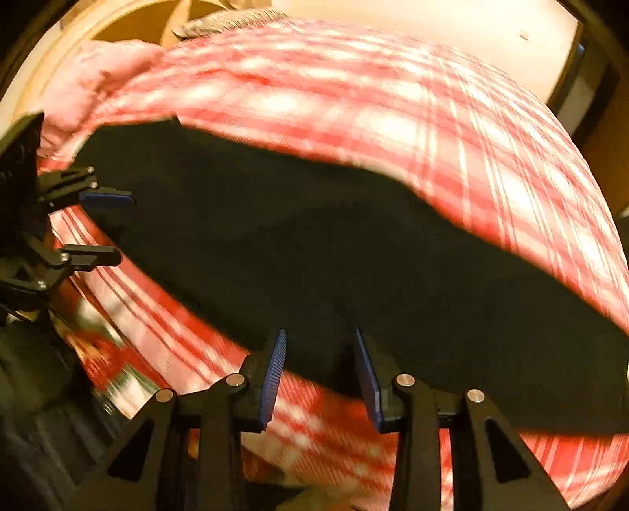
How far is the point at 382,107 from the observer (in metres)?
0.272

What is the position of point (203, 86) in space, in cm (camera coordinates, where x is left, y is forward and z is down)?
(21.4, 31.9, -34.7)

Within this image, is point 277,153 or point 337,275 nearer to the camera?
point 337,275

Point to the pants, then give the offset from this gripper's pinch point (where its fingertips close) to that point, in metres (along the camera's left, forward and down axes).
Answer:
[334,252], offset (-0.011, 0.031, -0.049)

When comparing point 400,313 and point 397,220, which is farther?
point 397,220

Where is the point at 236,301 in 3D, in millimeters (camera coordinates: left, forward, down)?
(55, 158, 21)

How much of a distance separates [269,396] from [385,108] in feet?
1.150

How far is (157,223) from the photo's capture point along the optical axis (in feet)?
0.612

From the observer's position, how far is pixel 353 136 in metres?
0.234

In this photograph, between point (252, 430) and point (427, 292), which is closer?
point (252, 430)

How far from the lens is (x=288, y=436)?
0.412 feet

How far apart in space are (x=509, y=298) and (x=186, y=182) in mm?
302

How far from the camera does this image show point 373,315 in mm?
144

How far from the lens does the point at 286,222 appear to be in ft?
0.569

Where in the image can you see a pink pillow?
(79, 75)

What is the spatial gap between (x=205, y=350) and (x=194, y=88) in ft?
1.525

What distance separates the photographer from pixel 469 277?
0.150 m

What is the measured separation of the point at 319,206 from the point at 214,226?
0.280 ft

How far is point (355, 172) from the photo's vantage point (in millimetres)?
201
